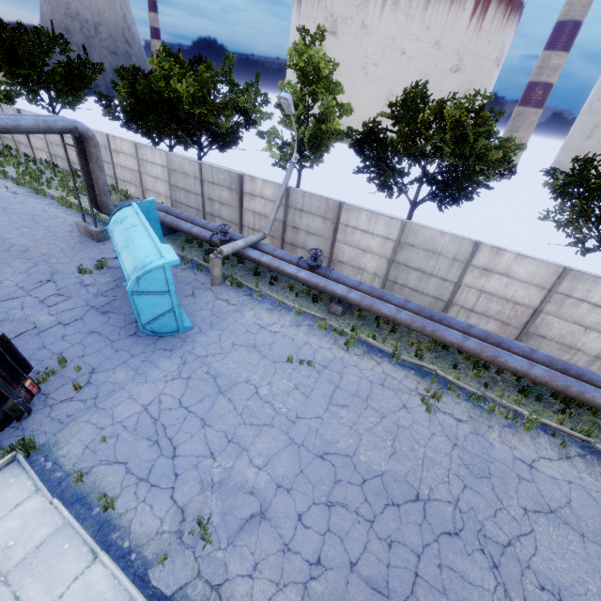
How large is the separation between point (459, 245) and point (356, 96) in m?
70.3

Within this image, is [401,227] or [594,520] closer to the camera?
[594,520]

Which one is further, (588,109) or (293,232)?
(588,109)

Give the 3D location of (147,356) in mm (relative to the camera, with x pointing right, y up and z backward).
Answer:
(-4816, -1764, -9484)

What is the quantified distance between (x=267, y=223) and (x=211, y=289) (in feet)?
14.0

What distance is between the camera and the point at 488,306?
40.2 ft

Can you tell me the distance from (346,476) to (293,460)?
131 cm

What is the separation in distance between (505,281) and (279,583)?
11.8 metres

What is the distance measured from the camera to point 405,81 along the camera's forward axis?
209ft

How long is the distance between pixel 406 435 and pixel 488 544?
105 inches

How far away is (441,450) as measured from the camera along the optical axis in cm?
813

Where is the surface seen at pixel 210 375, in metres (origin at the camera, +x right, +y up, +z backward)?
(-2.75, -2.29, -9.20)

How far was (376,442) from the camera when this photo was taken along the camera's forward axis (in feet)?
26.5

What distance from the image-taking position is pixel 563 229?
1238 centimetres

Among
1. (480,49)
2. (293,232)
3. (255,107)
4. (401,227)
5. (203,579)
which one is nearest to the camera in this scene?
(203,579)

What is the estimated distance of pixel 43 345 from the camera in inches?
366

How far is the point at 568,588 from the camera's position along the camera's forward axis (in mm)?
5984

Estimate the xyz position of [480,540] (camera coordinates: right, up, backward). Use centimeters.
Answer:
(388, -517, -648)

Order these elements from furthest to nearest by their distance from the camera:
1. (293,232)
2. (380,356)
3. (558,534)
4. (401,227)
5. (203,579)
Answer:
(293,232) → (401,227) → (380,356) → (558,534) → (203,579)

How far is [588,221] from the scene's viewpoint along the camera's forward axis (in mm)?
11414

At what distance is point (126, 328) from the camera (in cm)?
1037

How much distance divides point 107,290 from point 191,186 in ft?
29.0

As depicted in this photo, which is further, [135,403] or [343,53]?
[343,53]
